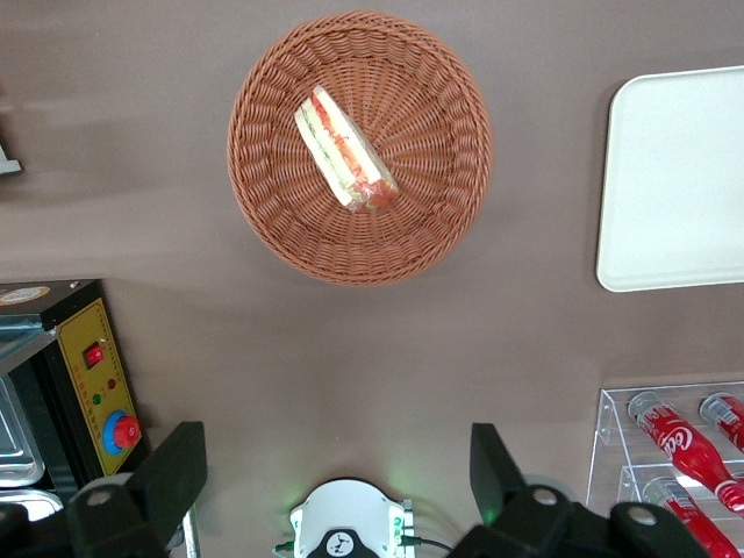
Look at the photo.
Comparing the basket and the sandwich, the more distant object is the basket.
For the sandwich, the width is 5.5 cm.
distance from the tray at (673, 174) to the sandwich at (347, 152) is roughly 40.9 cm
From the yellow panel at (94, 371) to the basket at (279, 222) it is 31.6 cm.
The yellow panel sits 58.5 cm from the camera.
